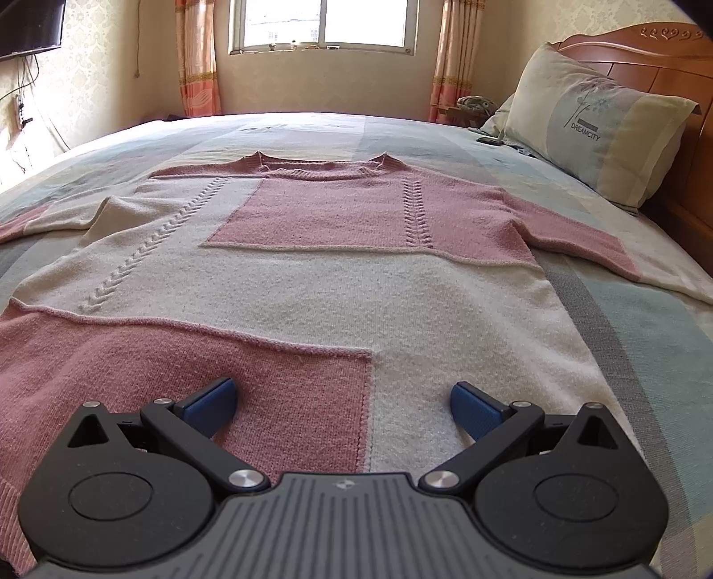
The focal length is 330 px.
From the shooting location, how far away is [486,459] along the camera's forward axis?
0.061m

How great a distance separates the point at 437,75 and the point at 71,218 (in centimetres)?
232.4

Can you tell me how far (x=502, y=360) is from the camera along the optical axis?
161 millimetres

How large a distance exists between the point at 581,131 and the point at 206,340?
0.877 metres

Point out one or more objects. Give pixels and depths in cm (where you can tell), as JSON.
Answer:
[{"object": "striped bedspread", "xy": [646, 339]}, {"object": "wooden headboard", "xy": [660, 66]}, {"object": "window", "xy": [325, 22]}, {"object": "pillow", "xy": [592, 130], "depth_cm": 53.2}]

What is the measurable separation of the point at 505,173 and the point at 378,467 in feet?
1.930

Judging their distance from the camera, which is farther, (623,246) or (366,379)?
(623,246)

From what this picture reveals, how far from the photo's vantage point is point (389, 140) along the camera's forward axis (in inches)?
25.63

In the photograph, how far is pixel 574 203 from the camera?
0.451 metres

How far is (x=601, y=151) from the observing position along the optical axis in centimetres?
52.0

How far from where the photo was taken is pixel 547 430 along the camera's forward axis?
2.96 inches

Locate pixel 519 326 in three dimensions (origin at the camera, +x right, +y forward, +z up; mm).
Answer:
(108, 186, -12)

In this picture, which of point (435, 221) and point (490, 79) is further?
point (490, 79)

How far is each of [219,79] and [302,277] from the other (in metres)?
2.666

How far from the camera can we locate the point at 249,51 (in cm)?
191.2

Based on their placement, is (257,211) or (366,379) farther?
(257,211)

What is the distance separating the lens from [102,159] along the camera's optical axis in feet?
1.946

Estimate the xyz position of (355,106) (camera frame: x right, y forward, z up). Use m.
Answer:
(0.083, 2.107, 1.451)
